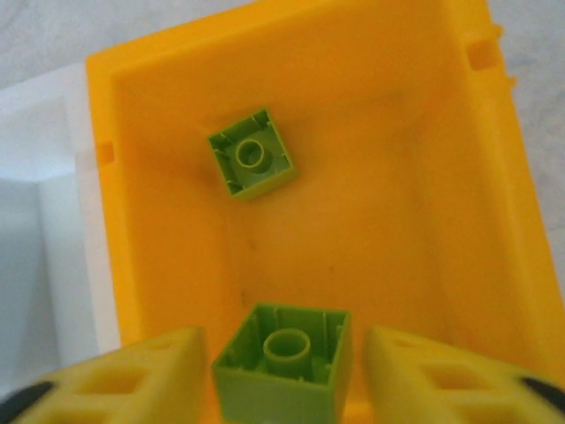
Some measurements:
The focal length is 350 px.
| the green lego near (x=284, y=353) depth (from camera) | 10.5cm. |
| sensor-to-spot at pixel (x=418, y=242) distance | 15.8cm. |
| the orange bin near (x=397, y=177) depth estimate | 16.1cm. |
| closest to lens, the spot at pixel (x=279, y=18) or the spot at pixel (x=205, y=195) | The spot at pixel (x=279, y=18). |
| the spot at pixel (x=354, y=391) camera distance | 16.2cm. |
| the spot at pixel (x=326, y=320) distance from viewpoint | 10.6cm. |
